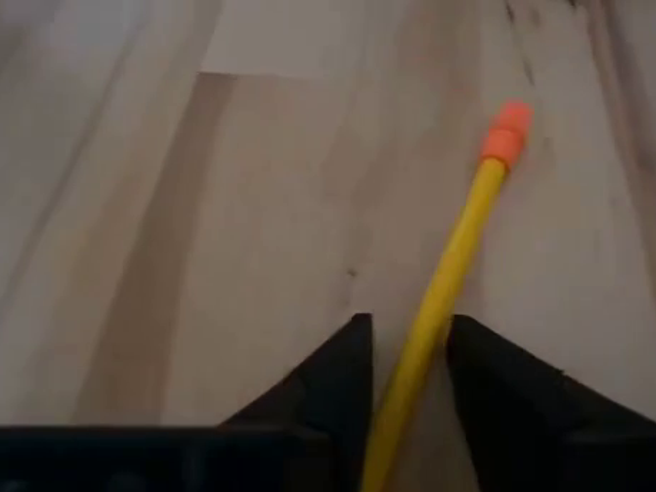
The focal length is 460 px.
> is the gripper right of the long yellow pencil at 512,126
Nope.
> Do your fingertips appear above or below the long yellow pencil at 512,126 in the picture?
Below.
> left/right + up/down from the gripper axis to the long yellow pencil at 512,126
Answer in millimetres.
Right 19 mm; up 49 mm.
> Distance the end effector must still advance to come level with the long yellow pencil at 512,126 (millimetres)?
7 mm.
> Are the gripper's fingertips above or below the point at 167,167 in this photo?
Below.
